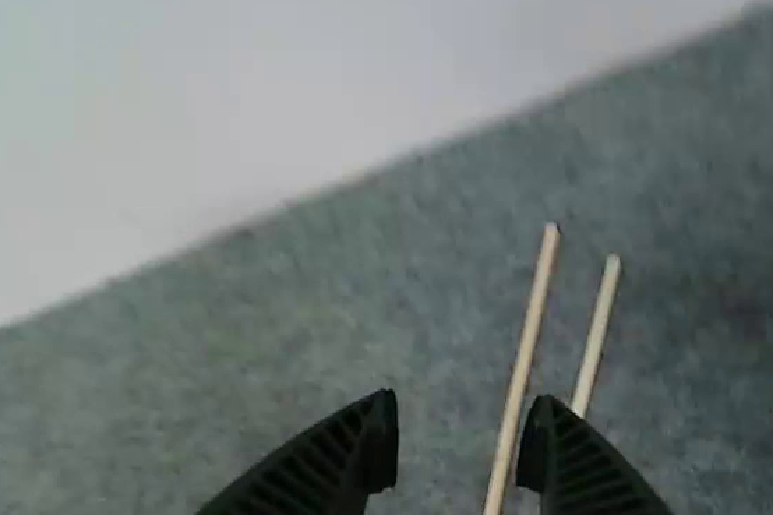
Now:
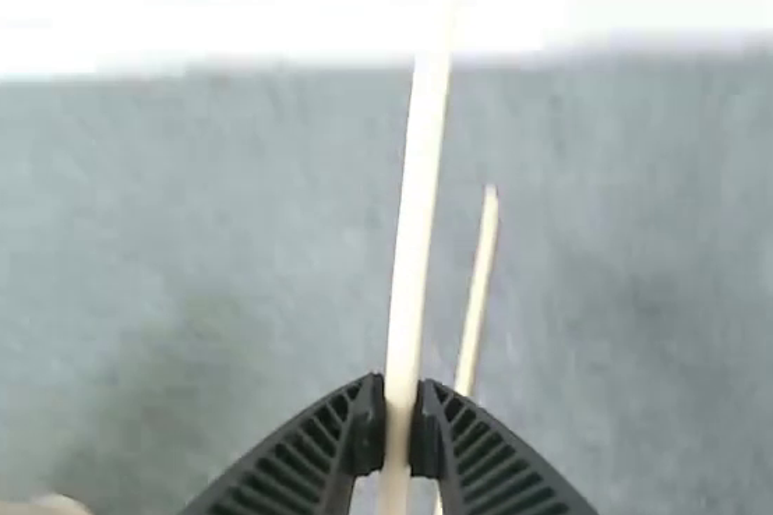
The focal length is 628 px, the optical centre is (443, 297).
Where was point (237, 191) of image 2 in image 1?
[281, 331]
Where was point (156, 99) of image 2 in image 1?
[191, 275]
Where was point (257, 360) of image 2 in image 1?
hidden
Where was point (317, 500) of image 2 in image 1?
on the gripper
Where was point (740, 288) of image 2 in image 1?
out of view
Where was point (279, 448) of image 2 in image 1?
on the gripper
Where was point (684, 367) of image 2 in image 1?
out of view
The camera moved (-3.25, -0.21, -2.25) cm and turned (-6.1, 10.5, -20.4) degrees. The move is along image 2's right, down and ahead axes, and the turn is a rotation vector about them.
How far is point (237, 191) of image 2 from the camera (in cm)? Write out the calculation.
Match in image 1: (281, 331)
Lens distortion: small
Without the rotation = (281, 331) rotated by (6.1, -10.5, 20.4) degrees = (162, 181)
Disparity in x = 162 - 237 = -75 px
Pixels from centre = 162 - 443 = -281 px
Depth = (focal length × move right - pixels from centre × move ahead) / disparity = (628 × (-3.25) - (-281) × (-2.25)) / (-75) = (-2041 - 632.25) / (-75) = -2673.25 / (-75) = 35.6 cm
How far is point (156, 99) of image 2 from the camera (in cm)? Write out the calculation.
Match in image 1: (191, 275)
Lens distortion: small
Without the rotation = (191, 275) rotated by (6.1, -10.5, 20.4) degrees = (81, 85)
Disparity in x = 81 - 156 = -75 px
Pixels from centre = 81 - 443 = -362 px
Depth = (focal length × move right - pixels from centre × move ahead) / disparity = (628 × (-3.25) - (-362) × (-2.25)) / (-75) = (-2041 - 814.5) / (-75) = -2855.5 / (-75) = 38.1 cm
